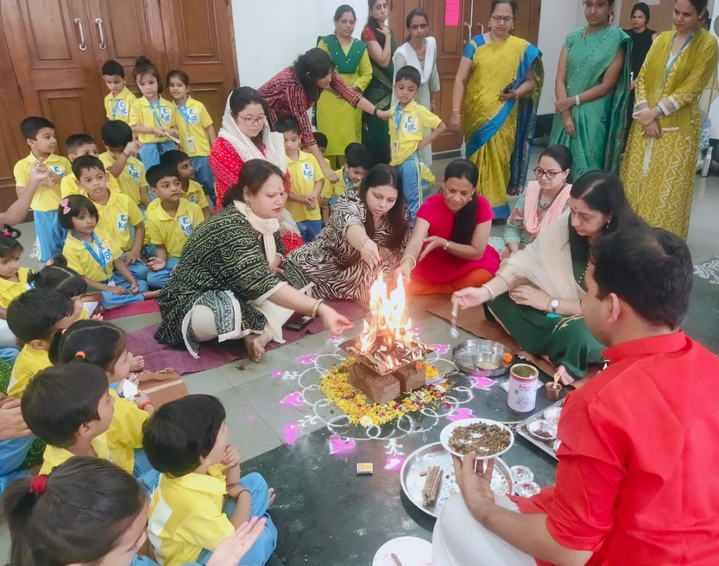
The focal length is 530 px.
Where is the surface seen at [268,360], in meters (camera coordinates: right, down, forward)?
(-0.56, 0.48, 3.30)

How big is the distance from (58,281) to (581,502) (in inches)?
104

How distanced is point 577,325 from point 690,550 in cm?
178

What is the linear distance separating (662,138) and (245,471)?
167 inches

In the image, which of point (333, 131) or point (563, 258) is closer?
point (563, 258)

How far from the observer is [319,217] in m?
5.14

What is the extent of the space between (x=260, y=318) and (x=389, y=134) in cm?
340

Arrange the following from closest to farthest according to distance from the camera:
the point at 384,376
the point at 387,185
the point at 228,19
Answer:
the point at 384,376 → the point at 387,185 → the point at 228,19

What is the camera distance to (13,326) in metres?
2.35

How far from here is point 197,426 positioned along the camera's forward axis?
162 cm

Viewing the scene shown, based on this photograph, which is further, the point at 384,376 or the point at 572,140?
the point at 572,140

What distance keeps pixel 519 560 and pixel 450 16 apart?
26.5 feet

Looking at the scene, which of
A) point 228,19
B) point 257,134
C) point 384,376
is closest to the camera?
point 384,376

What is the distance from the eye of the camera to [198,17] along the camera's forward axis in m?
6.13

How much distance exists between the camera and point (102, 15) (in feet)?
18.6

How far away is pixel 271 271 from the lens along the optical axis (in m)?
3.09

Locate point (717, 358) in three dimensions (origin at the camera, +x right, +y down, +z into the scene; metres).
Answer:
(0.85, 0.18, 1.27)

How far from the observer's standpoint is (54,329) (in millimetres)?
2410

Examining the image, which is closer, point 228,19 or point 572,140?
point 572,140

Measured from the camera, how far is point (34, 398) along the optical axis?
173 centimetres

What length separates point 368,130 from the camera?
6160mm

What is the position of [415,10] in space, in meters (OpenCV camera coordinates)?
(0.59, -2.88, 5.65)

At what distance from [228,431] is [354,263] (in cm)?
175
